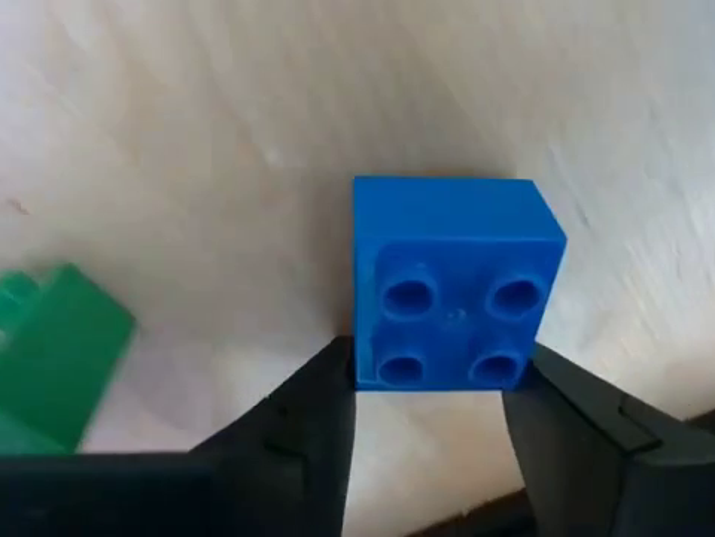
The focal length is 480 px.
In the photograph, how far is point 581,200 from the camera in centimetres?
9.4

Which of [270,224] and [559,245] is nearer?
[559,245]

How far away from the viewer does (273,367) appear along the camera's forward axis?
0.375 feet

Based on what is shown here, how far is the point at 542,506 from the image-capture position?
8.0 centimetres

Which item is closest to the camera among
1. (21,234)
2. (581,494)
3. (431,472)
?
(581,494)

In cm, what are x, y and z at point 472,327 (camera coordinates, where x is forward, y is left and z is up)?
(8.1, -2.0, -1.0)

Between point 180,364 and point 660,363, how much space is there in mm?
122

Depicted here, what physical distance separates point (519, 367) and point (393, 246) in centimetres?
3.5

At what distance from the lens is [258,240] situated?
0.094 m

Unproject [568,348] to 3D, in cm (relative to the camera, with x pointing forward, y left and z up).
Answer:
(11.8, -5.3, -2.0)

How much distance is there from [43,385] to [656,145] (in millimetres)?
117

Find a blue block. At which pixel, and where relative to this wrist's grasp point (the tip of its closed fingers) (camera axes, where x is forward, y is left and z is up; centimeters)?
[456,284], offset (-3.3, 0.0, 1.6)

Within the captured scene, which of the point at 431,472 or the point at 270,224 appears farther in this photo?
the point at 431,472

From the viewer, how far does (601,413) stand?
0.215ft

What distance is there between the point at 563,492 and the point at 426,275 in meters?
0.040

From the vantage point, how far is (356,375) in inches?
3.54

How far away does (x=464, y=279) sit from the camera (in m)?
0.075

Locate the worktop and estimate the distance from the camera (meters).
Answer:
(125, 134), 0.080 meters

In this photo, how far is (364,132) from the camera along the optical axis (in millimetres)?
83
